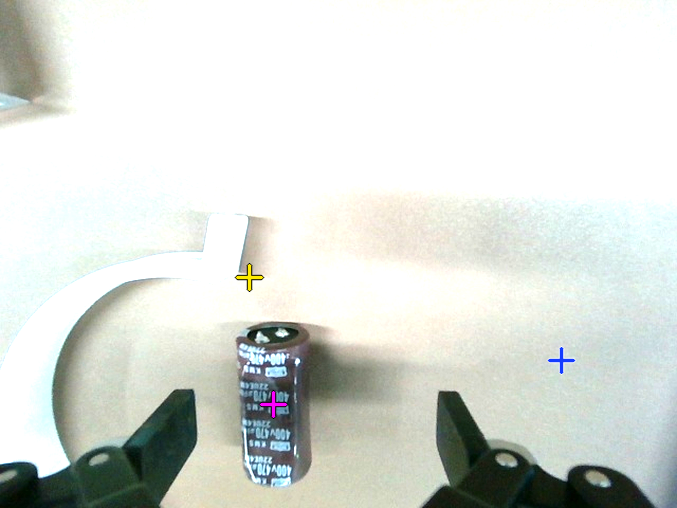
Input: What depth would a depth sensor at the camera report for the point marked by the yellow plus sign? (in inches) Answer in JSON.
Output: {"value_in": 7.0}
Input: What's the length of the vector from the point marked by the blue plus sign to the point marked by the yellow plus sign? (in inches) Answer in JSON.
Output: {"value_in": 5.6}
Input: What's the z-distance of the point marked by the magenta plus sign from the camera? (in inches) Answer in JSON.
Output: {"value_in": 6.3}
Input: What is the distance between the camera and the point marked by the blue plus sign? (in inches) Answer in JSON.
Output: {"value_in": 7.1}
